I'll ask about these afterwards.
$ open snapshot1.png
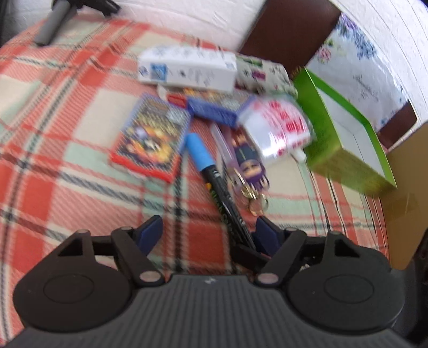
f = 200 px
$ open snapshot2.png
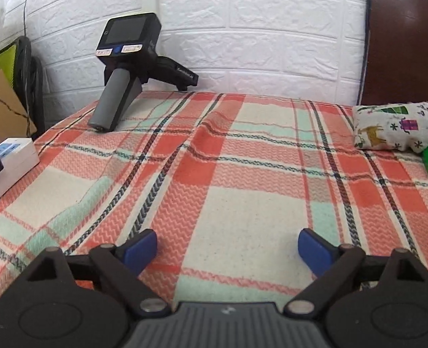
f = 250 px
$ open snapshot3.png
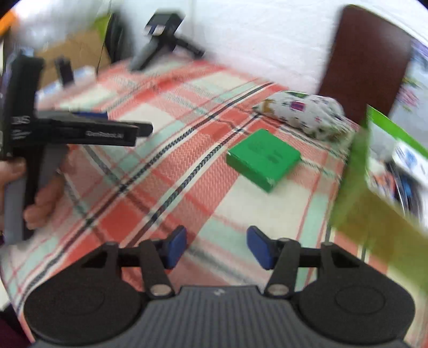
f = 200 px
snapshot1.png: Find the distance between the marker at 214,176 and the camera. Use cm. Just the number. 17.8
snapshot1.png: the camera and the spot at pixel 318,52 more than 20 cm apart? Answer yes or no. Yes
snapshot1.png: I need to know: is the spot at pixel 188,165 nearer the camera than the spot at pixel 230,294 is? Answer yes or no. No
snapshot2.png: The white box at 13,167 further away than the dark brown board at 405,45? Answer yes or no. No
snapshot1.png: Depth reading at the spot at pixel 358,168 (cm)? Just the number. 24.6
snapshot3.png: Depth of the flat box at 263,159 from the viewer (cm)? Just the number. 18.9
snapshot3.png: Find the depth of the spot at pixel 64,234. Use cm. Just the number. 13.7
